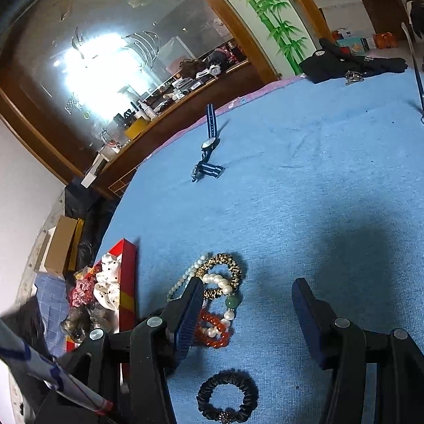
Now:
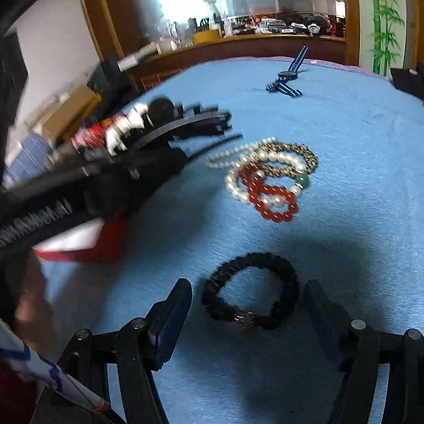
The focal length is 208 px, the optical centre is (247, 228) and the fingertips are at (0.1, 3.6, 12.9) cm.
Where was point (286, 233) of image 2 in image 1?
[232, 352]
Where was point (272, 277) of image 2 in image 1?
[233, 388]
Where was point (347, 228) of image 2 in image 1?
[280, 329]
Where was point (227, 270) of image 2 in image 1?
[205, 389]
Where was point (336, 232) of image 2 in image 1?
[270, 337]
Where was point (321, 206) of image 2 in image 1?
[254, 314]
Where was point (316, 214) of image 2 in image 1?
[252, 325]
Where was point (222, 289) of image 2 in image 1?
[208, 401]
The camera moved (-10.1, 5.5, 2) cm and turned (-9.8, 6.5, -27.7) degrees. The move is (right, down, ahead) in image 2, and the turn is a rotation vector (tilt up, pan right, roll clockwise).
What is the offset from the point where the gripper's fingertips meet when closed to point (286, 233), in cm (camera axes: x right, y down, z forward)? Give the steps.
Match in image 1: (232, 352)
Lens distortion: too large to triangulate
Depth by eye ≈ 15.0 cm
Right of the camera = (x - centre x) · depth / focal length = (286 - 247) · 15.0 / 208 = 2.8 cm
Down from the camera = (y - centre y) · depth / focal length = (233 - 228) · 15.0 / 208 = 0.4 cm
Offset = (right, down, depth) - fingertips = (2.8, 0.4, 15.0) - (0.1, 3.6, 12.9) = (2.7, -3.2, 2.1) cm
Between the fingers? no
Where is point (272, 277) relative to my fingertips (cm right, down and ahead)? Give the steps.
Match in image 1: (233, 388)
Lens distortion: too large to triangulate
Depth by eye ≈ 13.3 cm
Right of the camera = (x - centre x) · depth / focal length = (272 - 247) · 13.3 / 208 = 1.6 cm
Down from the camera = (y - centre y) · depth / focal length = (277 - 228) · 13.3 / 208 = 3.1 cm
Offset = (right, down, depth) - fingertips = (1.6, 3.1, 13.3) - (0.1, 3.6, 12.9) = (1.5, -0.5, 0.4) cm
Between the fingers? yes
